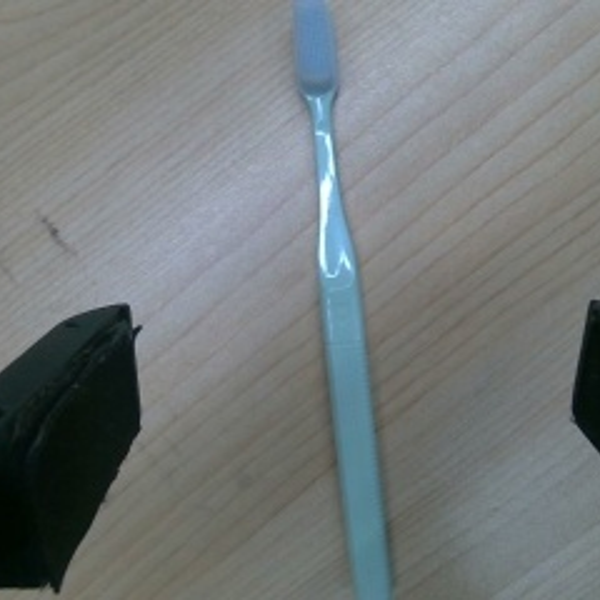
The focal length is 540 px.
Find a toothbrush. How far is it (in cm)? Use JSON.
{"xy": [338, 288], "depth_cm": 16.8}
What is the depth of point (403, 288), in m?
0.170
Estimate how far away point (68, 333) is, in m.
0.085
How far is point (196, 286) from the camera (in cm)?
17.5
